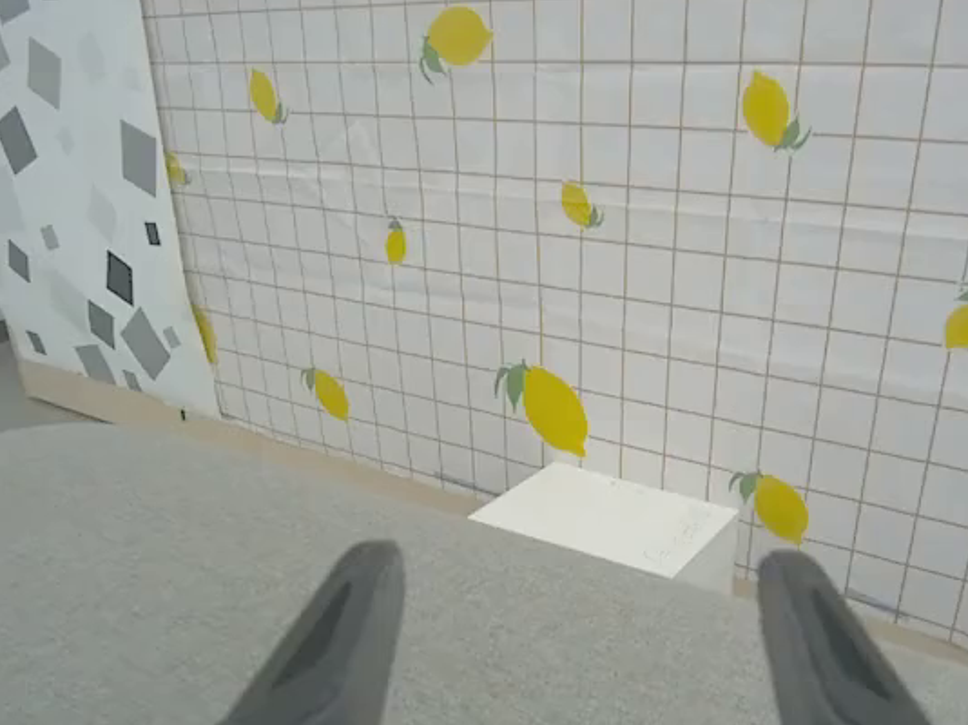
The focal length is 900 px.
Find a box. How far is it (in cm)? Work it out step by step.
Pixel: (611, 522)
Edges: (509, 489), (738, 552)
Size in pixels = √((738 - 509)² + (552 - 489)²) = 238 px
Real size ≈ 23.6 cm
Distance from the camera = focal length · real size / size in pixels = 900 · 23.6 / 238 = 89.2 cm
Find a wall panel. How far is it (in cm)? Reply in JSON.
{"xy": [838, 203], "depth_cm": 71.2}
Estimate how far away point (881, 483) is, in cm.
77.6
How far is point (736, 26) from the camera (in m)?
0.705
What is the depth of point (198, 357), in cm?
126.3
